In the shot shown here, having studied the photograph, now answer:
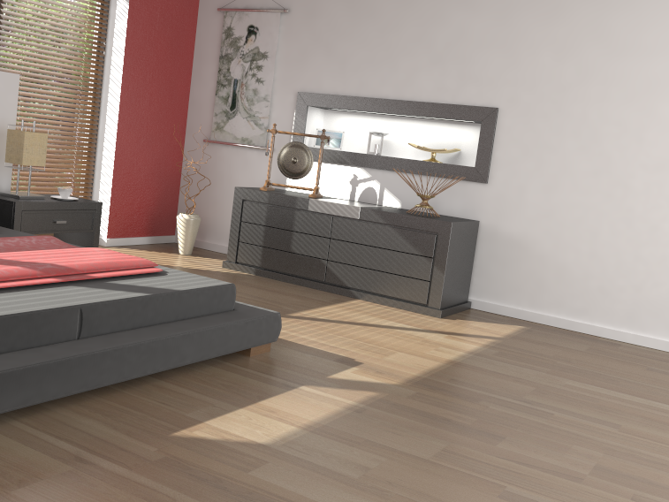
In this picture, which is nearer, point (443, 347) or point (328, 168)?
point (443, 347)

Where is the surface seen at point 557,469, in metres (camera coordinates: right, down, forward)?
(0.74, 0.73, 2.66)

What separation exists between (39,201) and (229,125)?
6.48ft

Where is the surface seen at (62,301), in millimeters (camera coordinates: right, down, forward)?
(-973, 182, 2767)

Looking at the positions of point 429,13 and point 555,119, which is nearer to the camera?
point 555,119

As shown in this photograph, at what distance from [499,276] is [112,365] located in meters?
3.24

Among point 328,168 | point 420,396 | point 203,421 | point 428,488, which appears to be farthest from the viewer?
point 328,168

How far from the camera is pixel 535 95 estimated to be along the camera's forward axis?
5.16 m

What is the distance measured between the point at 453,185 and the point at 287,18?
1909 millimetres

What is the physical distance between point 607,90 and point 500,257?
49.6 inches

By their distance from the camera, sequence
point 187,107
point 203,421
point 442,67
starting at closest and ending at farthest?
point 203,421
point 442,67
point 187,107

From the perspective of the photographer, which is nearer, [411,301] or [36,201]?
[36,201]

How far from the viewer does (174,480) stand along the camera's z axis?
218 centimetres

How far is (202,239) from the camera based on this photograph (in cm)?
660

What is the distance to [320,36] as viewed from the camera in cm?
593

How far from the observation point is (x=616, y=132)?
4928 millimetres

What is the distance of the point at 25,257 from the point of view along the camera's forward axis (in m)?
3.24

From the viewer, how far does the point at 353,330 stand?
14.1 ft

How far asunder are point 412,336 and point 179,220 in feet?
8.09

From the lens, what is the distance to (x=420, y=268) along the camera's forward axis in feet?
16.5

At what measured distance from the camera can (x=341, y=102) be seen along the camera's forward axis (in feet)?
19.2

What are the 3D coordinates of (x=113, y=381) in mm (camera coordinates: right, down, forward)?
(-781, 461, 2749)

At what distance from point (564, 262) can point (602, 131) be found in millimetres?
864
